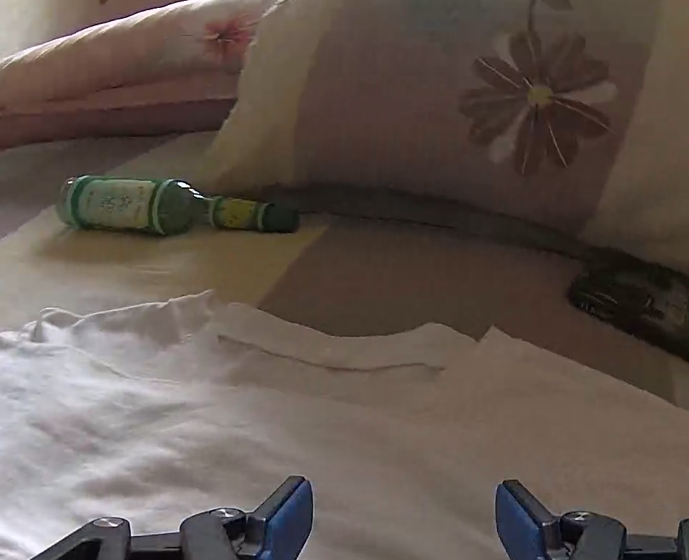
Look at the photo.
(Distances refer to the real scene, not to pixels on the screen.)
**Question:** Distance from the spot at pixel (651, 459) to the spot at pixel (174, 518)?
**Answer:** 200 millimeters

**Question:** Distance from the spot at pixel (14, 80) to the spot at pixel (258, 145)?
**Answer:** 736 millimeters

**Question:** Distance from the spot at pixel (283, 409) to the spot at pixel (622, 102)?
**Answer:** 282 millimeters

